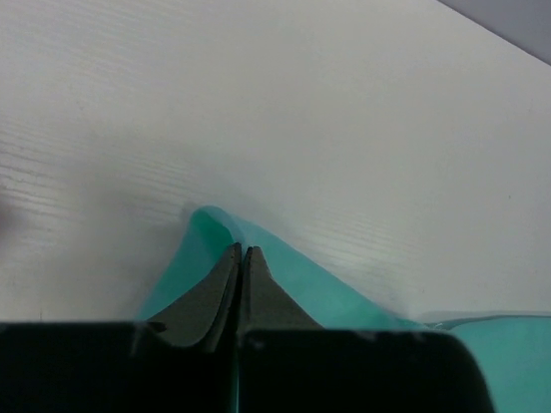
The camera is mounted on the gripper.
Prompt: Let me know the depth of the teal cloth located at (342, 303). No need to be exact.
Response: about 24 centimetres

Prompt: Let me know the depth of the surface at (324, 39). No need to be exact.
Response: about 23 centimetres

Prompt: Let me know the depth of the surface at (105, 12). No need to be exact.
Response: about 18 centimetres

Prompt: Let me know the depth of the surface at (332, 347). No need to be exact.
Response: about 3 centimetres

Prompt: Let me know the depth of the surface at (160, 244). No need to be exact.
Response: about 19 centimetres

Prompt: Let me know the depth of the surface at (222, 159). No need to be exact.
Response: about 21 centimetres

